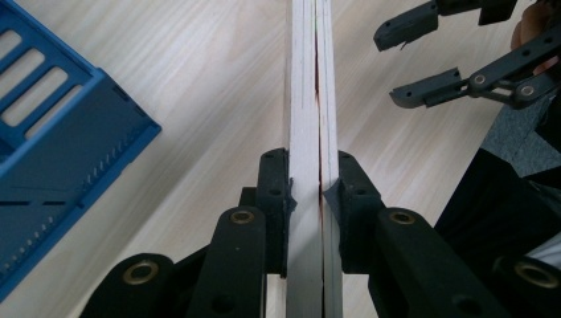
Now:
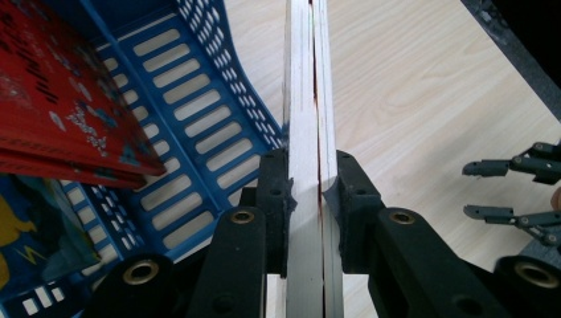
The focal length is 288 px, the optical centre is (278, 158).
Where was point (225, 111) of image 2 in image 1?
[37, 58]
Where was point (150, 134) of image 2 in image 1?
out of view
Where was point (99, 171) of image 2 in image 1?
out of view
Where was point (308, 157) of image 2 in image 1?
moved
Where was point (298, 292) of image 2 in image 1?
moved
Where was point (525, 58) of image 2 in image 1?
out of view
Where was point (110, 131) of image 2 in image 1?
out of view
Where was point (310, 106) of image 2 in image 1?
moved
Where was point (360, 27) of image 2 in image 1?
out of view
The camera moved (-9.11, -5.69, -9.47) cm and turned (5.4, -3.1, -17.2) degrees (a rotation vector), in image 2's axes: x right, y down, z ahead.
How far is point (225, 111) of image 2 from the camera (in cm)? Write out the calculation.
Match in image 1: (37, 58)
Lens distortion: small
Corrected for the turn = (37, 58) rotated by (-5.4, 3.1, 17.2) degrees = (103, 31)
Disparity in x = 103 − 225 = -122 px
Pixels from centre = 103 − 278 = -175 px
Depth = (focal length × move right − pixels from centre × move ahead) ÷ disparity = (288 × (-9.11) − (-175) × (-9.47)) ÷ (-122) = (-2623.68 − 1657.25) ÷ (-122) = -4280.93 ÷ (-122) = 35.1 cm
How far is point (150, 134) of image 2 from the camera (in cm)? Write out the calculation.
Match in image 1: out of view, so can't triangulate
Depth by eye ≈ 32.8 cm
